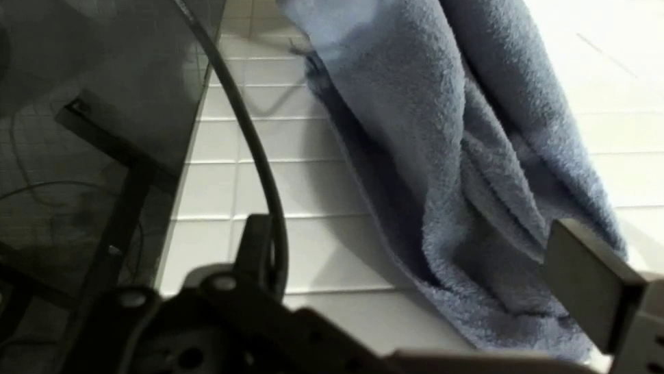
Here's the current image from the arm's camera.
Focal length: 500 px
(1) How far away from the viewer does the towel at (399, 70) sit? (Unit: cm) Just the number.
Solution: 35.3
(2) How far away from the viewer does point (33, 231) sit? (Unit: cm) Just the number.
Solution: 173.9
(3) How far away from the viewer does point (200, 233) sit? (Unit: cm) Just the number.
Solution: 35.9
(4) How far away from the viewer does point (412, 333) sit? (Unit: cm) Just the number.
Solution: 30.4
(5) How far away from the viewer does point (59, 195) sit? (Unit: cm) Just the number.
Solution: 165.5
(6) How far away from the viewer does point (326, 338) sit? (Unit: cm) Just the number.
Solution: 8.9
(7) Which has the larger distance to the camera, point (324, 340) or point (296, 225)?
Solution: point (296, 225)
